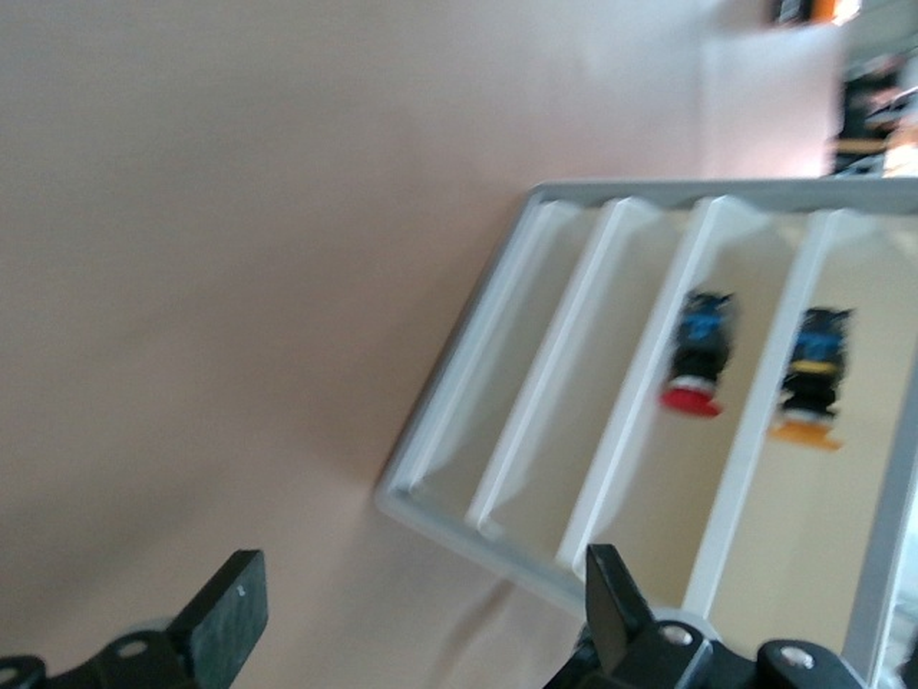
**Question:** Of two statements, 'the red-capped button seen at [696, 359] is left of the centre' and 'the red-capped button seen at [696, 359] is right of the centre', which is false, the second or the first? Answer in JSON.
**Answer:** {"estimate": "the first"}

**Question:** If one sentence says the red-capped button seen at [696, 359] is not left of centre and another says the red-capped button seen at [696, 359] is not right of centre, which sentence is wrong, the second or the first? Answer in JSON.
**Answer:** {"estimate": "the second"}

